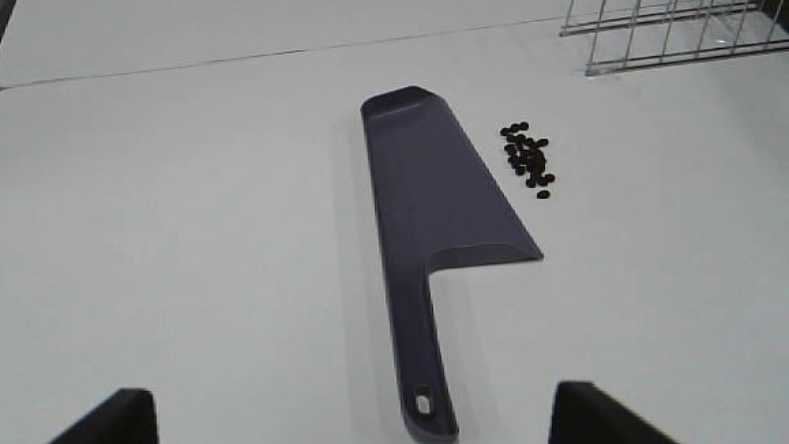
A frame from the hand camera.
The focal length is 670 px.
If a person nudged the beans @ 530,161 into line with the gripper, toward which side of the image would they nudge it?

left

Lateral alignment with the dustpan @ 440,192: which direction should the gripper move?

right

